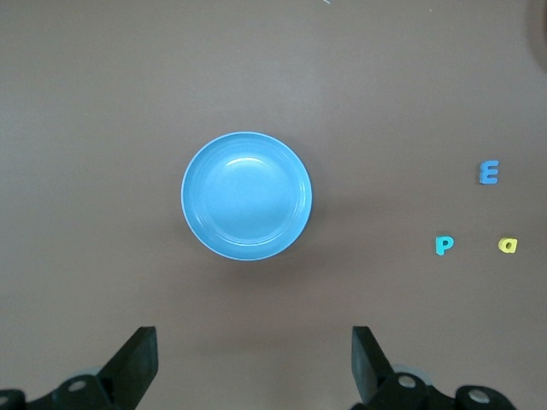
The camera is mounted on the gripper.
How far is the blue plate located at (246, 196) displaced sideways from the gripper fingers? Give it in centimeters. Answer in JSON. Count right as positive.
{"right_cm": -3.7}
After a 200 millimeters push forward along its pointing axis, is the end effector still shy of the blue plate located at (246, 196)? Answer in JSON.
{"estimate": true}
